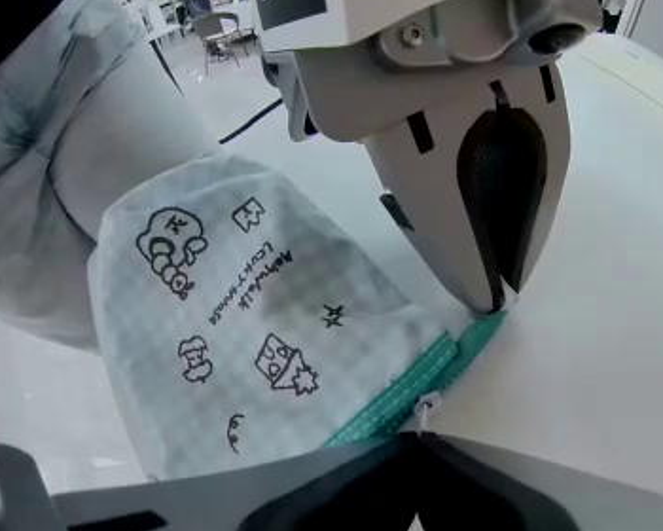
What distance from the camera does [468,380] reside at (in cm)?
12.0

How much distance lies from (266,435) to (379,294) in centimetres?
8.0

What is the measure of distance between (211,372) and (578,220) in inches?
10.08

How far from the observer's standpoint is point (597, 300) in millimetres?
123

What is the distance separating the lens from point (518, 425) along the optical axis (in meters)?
0.100

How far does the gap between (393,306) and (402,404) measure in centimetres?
4.5

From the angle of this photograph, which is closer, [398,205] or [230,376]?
[398,205]

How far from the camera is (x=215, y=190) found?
14.6 cm

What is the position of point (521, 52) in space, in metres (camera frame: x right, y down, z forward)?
(0.057, -0.075, 0.070)

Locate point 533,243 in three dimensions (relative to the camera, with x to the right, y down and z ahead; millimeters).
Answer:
(92, -12, 109)

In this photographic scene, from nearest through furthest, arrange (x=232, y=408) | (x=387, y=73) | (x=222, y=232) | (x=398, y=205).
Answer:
(x=387, y=73)
(x=398, y=205)
(x=232, y=408)
(x=222, y=232)

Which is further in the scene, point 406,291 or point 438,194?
point 406,291

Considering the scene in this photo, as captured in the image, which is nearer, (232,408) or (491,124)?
(491,124)

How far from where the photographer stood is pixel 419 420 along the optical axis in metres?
0.112

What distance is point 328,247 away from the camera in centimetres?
13.8

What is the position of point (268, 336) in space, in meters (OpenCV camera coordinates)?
(-0.028, 0.030, 0.123)

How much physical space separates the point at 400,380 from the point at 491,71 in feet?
0.401

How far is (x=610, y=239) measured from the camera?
14.5 cm

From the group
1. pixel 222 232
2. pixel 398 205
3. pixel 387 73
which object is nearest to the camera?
pixel 387 73

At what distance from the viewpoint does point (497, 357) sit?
0.401 ft

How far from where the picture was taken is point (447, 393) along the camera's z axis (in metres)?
0.119

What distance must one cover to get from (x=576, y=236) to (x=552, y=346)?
9.6 cm

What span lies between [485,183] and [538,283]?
81 millimetres
